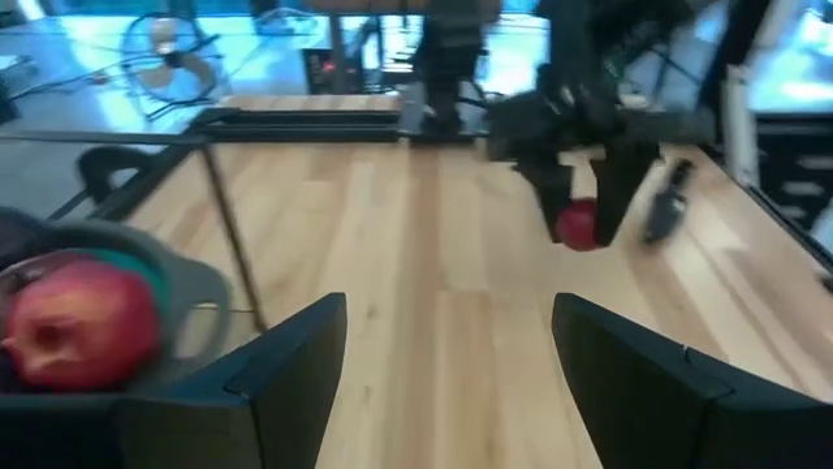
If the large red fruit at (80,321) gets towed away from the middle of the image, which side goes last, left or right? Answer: right
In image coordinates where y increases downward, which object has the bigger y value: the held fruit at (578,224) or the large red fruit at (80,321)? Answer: the large red fruit
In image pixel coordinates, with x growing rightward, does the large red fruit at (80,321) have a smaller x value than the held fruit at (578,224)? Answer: yes
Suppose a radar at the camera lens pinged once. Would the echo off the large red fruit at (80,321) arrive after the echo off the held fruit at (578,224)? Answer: no
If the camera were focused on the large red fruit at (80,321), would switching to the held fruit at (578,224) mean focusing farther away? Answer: yes
